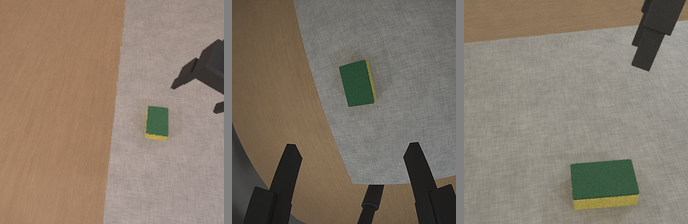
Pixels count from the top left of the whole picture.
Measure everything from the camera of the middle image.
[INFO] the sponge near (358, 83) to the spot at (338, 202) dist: 212.4 cm
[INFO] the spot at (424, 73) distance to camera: 25.8 cm
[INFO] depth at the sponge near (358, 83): 30.1 cm
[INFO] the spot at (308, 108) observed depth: 126.5 cm
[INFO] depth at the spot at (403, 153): 34.9 cm
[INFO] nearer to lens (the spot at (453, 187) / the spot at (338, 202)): the spot at (453, 187)
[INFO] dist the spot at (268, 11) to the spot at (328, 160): 216.7 cm
